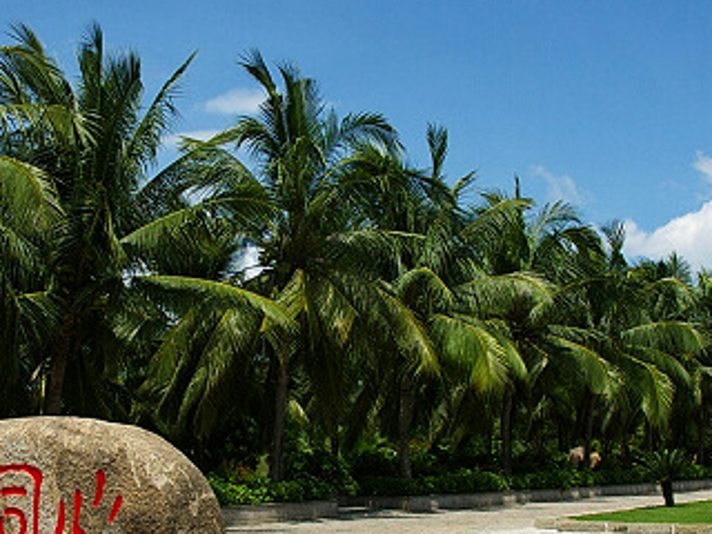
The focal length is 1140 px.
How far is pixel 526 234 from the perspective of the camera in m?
31.1

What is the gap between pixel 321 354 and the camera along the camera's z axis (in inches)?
908

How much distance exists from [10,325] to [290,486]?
7.89 m

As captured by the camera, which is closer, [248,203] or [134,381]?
[248,203]

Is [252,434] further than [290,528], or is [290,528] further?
[252,434]

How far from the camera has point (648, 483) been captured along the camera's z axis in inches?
1561

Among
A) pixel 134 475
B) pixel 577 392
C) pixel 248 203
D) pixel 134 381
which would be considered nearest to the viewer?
pixel 134 475

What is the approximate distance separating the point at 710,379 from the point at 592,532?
2388cm

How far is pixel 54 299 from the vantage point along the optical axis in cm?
1850

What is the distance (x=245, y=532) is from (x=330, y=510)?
5.03 meters

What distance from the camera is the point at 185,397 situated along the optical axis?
72.5ft

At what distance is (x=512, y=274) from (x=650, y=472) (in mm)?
14346

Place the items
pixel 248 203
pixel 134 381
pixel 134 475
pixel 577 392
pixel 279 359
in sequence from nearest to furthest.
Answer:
1. pixel 134 475
2. pixel 248 203
3. pixel 279 359
4. pixel 134 381
5. pixel 577 392

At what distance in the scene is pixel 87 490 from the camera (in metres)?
7.16

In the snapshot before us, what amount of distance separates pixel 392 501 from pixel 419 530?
20.9 feet

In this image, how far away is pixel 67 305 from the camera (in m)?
18.6

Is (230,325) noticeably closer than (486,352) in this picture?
Yes

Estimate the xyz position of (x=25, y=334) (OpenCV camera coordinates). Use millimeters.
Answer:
(-5433, 1115, 18362)

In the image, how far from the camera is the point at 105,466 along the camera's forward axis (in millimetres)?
7177

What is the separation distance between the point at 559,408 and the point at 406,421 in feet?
32.9

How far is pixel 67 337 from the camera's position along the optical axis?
62.0ft

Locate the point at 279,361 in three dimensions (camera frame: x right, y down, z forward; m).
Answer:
(-1.58, 1.94, 23.15)

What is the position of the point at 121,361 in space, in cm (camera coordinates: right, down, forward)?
(-494, 199, 2362)
